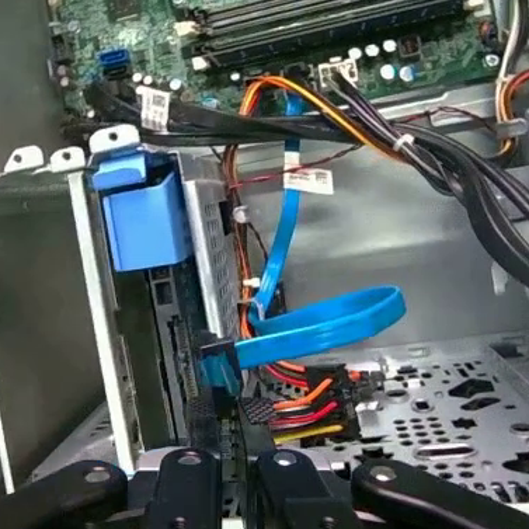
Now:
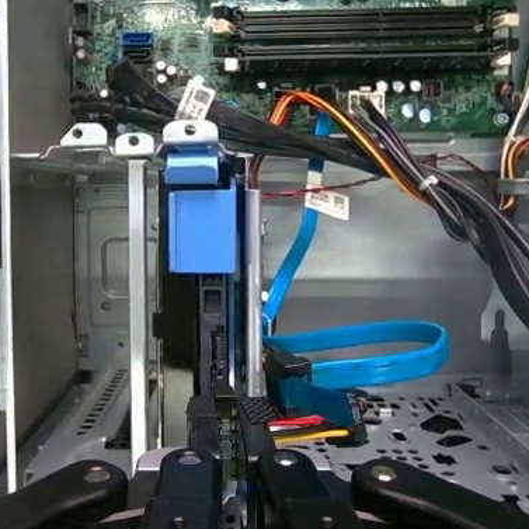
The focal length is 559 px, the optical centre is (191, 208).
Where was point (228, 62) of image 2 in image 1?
[195, 61]
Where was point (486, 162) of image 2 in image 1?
[485, 108]
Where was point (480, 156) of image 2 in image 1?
[478, 103]
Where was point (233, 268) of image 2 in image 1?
[175, 259]
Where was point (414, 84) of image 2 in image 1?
[388, 44]
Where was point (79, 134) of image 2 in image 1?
[19, 158]
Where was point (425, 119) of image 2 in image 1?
[408, 78]
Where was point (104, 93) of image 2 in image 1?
[91, 114]
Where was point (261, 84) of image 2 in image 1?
[234, 76]
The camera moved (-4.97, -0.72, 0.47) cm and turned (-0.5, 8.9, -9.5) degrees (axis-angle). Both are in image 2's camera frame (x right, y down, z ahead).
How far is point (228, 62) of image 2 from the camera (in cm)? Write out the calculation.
Same point in image 1: (195, 61)
Lens distortion: small
Without the rotation = (195, 61) rotated by (0.5, -8.9, 9.5) degrees = (133, 50)
Shift in x = 133 - 228 = -95 px
Pixels from centre = 133 - 191 = -58 px
Depth = (focal length × move right - pixels from centre × move ahead) / shift = (559 × (-4.97) - (-58) × 0.47) / (-95) = (-2778.23 - (-27.26)) / (-95) = -2750.97 / (-95) = 29.0 cm
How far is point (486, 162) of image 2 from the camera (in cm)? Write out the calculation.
Same point in image 1: (485, 108)
Lens distortion: small
Without the rotation = (485, 108) rotated by (0.5, -8.9, 9.5) degrees = (394, 150)
Shift in x = 394 - 486 = -92 px
Pixels from centre = 394 - 191 = 203 px
Depth = (focal length × move right - pixels from centre × move ahead) / shift = (559 × (-4.97) - 203 × 0.47) / (-92) = (-2778.23 - 95.41) / (-92) = -2873.64 / (-92) = 31.2 cm
